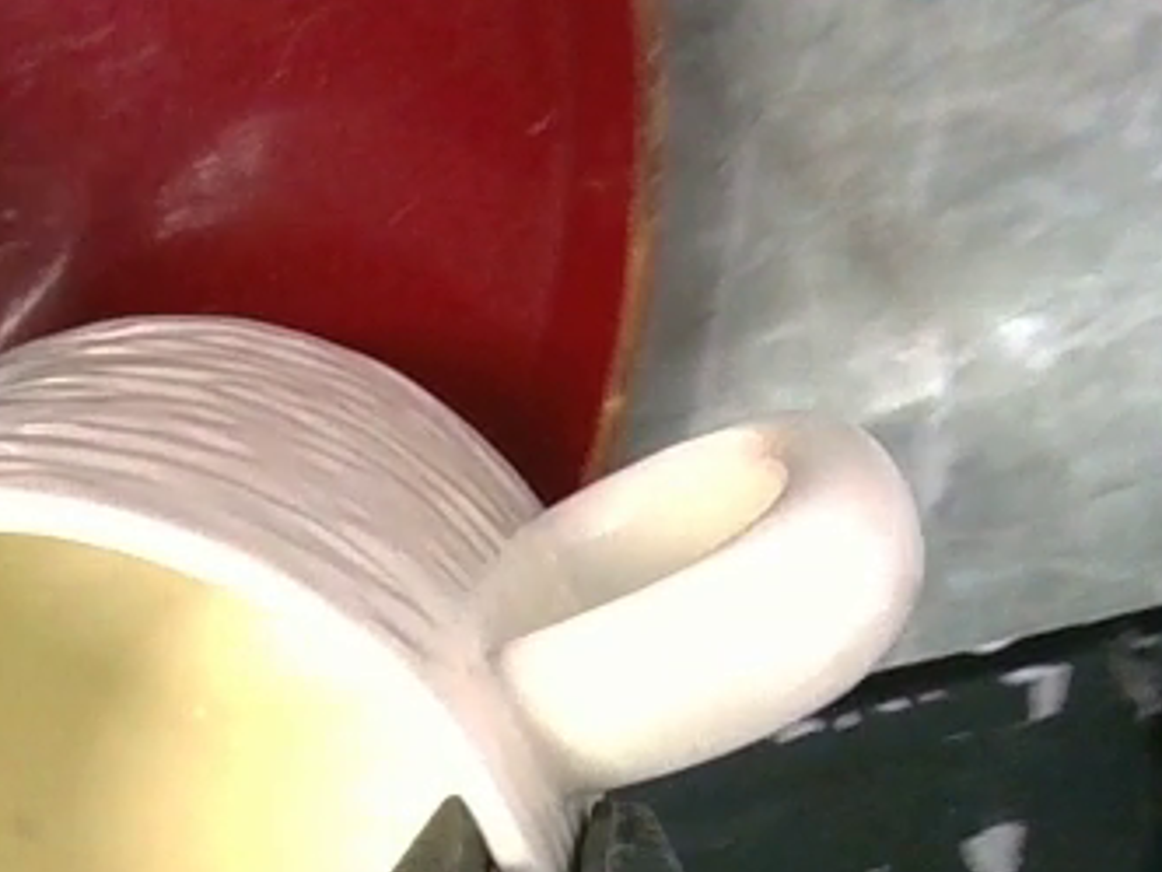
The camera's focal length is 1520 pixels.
- Measure the width of the handle at column 701, row 586 from the image.
- ~4.0 cm
